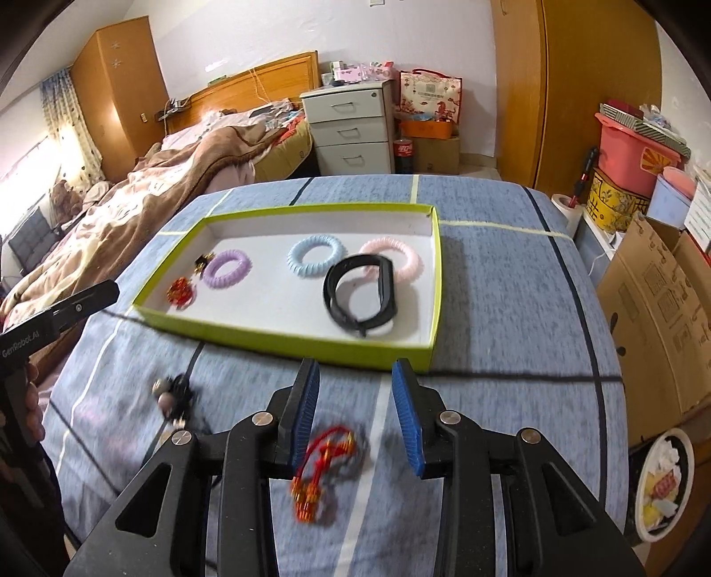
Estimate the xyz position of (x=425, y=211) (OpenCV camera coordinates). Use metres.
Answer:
(0.066, -0.081, 0.240)

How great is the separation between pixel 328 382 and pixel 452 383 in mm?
79

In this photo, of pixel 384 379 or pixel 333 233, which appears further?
pixel 333 233

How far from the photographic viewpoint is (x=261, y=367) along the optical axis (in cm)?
18.5

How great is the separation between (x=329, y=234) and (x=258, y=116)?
4.802 feet

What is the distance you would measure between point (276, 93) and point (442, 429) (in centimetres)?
192.0

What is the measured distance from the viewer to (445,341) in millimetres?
178

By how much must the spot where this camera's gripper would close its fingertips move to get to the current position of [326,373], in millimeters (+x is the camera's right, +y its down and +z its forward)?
(-19, 13, 47)

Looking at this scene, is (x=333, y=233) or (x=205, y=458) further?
(x=333, y=233)

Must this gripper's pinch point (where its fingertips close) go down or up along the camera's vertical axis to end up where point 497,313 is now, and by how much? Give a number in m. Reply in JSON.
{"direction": "up", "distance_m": 0.025}

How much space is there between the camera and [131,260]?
497mm

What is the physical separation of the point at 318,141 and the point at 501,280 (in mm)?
1317

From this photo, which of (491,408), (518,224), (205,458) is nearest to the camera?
(205,458)

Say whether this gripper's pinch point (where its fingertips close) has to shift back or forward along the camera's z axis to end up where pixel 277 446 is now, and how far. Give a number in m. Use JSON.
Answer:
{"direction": "back", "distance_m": 0.061}

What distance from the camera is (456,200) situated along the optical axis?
291mm

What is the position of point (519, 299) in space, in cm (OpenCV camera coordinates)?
(13.2, 0.1, 18.9)

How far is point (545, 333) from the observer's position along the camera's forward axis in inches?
6.50

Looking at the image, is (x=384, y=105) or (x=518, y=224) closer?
(x=518, y=224)

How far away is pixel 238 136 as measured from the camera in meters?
1.026

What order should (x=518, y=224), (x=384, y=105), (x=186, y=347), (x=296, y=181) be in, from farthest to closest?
1. (x=384, y=105)
2. (x=296, y=181)
3. (x=518, y=224)
4. (x=186, y=347)

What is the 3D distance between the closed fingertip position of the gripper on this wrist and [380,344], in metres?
0.026

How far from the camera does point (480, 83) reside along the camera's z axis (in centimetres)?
109.0

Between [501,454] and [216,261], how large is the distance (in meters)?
0.297

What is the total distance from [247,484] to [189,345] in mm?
197

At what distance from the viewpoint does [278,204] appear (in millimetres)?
348

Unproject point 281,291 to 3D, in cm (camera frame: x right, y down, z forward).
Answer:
(-6.2, -0.6, 23.2)

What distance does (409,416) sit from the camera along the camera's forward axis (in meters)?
0.083
